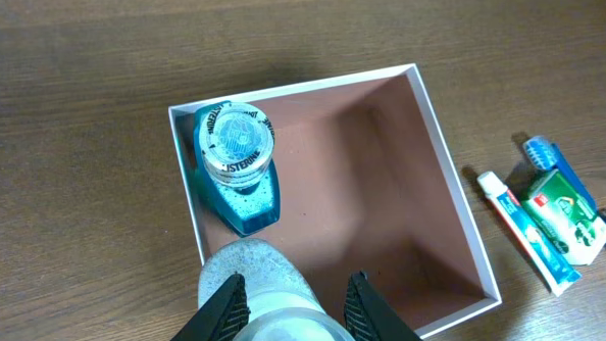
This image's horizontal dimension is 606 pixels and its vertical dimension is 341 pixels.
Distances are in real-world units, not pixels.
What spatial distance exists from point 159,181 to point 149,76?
0.342 feet

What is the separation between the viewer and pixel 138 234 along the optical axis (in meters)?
0.281

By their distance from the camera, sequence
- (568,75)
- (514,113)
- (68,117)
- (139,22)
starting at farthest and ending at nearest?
1. (568,75)
2. (514,113)
3. (139,22)
4. (68,117)

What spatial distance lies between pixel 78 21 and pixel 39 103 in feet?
0.292

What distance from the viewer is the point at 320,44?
0.364 metres

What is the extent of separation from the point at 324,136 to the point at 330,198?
6.3cm

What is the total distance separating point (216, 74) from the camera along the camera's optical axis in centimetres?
33.1

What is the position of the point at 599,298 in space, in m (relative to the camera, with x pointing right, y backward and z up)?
(0.323, -0.359, -0.140)

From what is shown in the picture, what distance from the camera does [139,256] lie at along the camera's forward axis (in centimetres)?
27.7

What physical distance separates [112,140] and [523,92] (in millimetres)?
461

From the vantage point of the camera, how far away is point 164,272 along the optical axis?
0.914 ft

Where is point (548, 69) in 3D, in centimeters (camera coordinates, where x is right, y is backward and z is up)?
(31.3, -42.3, 12.8)

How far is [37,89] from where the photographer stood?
29.3 centimetres

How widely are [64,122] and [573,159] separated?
1.800 ft

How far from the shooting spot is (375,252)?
0.320m

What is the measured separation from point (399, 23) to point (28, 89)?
15.22 inches

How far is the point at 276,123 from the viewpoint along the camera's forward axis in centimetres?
30.9

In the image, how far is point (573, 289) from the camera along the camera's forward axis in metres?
0.355

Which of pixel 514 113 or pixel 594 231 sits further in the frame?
pixel 514 113

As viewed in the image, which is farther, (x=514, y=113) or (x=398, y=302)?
(x=514, y=113)

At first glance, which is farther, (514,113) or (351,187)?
(514,113)

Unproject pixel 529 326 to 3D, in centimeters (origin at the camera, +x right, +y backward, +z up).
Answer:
(23.2, -33.5, -15.9)

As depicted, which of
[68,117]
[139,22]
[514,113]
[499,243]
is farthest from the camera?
[514,113]
